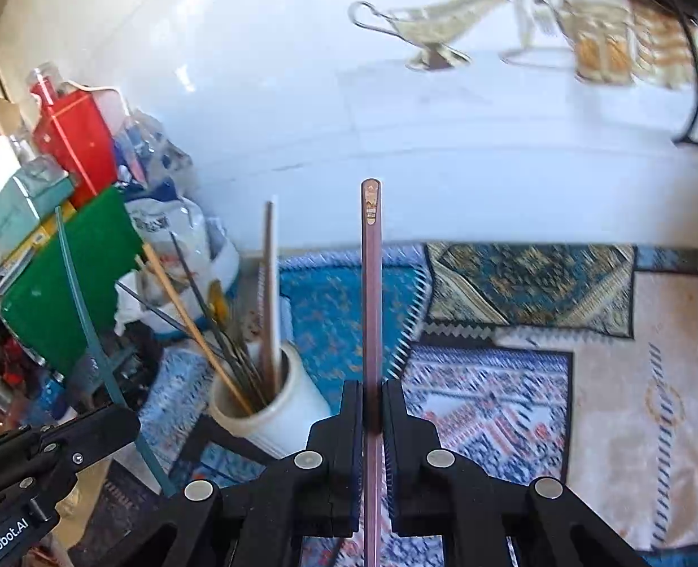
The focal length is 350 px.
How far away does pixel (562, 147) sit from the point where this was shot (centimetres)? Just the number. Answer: 25.0
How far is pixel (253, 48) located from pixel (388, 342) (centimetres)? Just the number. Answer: 34.8
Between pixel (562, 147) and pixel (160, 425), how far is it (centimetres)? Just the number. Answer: 55.3
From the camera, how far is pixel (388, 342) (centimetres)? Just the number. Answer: 37.5
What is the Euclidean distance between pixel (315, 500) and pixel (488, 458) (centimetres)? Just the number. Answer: 24.2
